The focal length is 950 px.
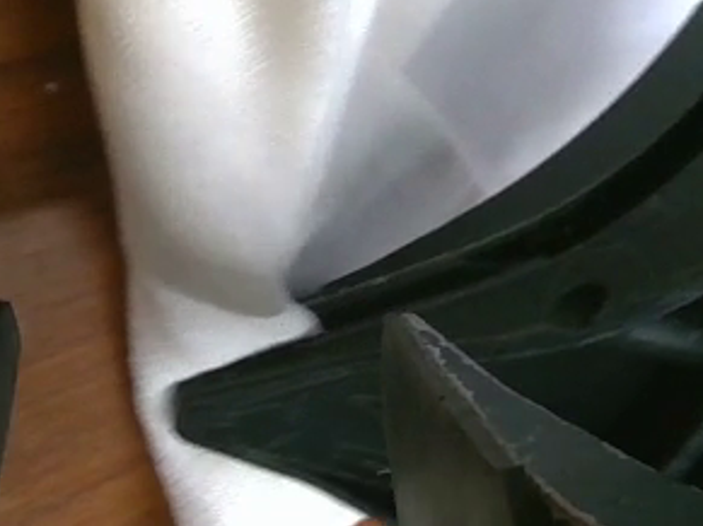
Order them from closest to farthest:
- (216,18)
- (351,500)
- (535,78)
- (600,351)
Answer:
(216,18) < (600,351) < (351,500) < (535,78)

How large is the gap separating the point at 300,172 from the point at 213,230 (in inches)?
0.69

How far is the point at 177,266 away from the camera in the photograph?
0.162 m

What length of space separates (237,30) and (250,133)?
0.018 metres

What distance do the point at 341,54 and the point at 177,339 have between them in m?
0.063

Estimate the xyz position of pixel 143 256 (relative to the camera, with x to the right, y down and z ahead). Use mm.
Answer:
(-36, -1, 161)

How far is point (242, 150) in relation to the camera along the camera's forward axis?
0.487 ft

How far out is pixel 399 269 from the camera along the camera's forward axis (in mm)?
173

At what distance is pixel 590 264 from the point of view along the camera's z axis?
15.1cm

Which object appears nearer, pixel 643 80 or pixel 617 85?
pixel 643 80

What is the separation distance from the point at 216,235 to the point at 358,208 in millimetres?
50

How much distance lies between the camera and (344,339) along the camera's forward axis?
167 mm

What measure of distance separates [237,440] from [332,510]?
5.3cm

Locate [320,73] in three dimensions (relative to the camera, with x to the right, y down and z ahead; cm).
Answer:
(-0.5, -2.9, 14.4)

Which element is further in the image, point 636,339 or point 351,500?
point 351,500

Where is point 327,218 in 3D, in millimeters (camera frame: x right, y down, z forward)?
(-5, -9, 190)

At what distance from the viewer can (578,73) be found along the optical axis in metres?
0.230

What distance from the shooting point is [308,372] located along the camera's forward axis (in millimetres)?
169

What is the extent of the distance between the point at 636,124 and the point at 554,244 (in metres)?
0.024

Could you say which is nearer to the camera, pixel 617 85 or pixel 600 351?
pixel 600 351

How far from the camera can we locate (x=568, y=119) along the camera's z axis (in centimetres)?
23.6

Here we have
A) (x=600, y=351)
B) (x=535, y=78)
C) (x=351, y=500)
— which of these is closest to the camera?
(x=600, y=351)

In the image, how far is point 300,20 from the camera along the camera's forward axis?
0.136 meters
